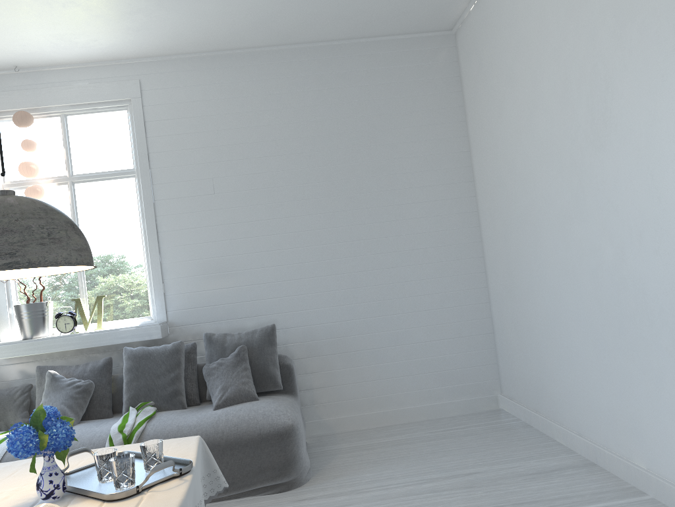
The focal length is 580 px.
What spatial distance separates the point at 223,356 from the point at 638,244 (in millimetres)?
3264

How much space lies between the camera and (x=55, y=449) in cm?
221

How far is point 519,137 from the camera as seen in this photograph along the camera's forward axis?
451 centimetres

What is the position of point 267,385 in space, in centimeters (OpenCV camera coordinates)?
(-58, 102, 490)

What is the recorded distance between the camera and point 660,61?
110 inches

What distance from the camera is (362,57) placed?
563cm

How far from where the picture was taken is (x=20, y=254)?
204 cm

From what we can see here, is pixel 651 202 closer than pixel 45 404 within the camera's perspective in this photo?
Yes

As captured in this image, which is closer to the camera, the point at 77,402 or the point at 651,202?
the point at 651,202

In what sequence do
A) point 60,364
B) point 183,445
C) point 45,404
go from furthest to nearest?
1. point 60,364
2. point 45,404
3. point 183,445

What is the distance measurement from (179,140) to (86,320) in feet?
6.06

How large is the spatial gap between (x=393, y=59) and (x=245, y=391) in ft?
11.2

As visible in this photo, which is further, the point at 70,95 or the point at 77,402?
the point at 70,95

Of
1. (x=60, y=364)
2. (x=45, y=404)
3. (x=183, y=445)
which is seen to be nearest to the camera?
(x=183, y=445)

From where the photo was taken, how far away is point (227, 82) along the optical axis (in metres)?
5.53

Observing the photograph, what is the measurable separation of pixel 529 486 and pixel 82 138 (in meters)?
4.76

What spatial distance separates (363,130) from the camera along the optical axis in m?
5.61

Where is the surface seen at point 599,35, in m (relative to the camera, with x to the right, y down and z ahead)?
(1.47, -1.28, 3.28)

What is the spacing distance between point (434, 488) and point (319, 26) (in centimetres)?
394

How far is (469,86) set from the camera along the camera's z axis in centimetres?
549

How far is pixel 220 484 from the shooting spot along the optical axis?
116 inches

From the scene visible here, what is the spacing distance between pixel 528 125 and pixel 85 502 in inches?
146

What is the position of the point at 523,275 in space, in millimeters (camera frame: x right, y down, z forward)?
(1509, 93, 4753)
